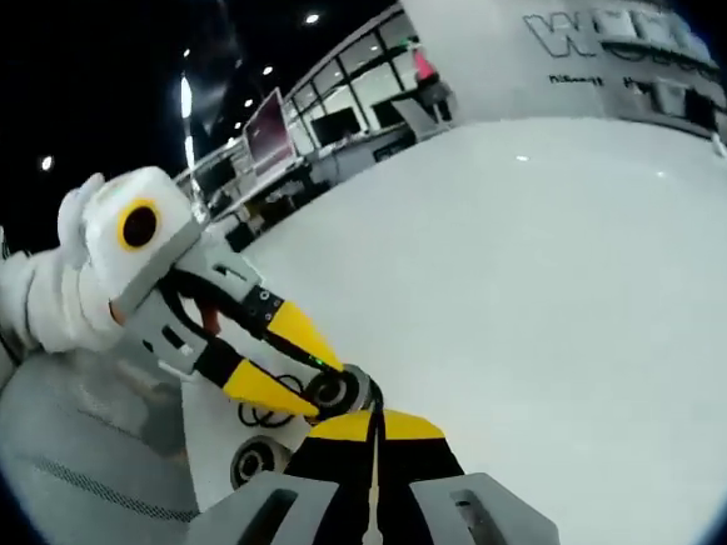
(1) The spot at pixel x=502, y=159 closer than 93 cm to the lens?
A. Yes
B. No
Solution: A
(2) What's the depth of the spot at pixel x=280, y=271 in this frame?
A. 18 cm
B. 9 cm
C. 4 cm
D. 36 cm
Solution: D
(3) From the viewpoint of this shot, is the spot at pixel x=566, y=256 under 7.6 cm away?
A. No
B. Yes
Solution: A
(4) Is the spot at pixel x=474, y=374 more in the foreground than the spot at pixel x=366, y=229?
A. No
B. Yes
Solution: B
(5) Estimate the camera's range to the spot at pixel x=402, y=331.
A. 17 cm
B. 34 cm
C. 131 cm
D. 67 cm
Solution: A
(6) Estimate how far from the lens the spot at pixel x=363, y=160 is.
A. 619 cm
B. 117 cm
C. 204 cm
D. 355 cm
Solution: C
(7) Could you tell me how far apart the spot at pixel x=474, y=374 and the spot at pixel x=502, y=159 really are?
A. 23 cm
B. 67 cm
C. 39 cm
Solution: C
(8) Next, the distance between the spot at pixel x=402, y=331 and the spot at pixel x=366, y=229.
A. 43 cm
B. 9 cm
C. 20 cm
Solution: C
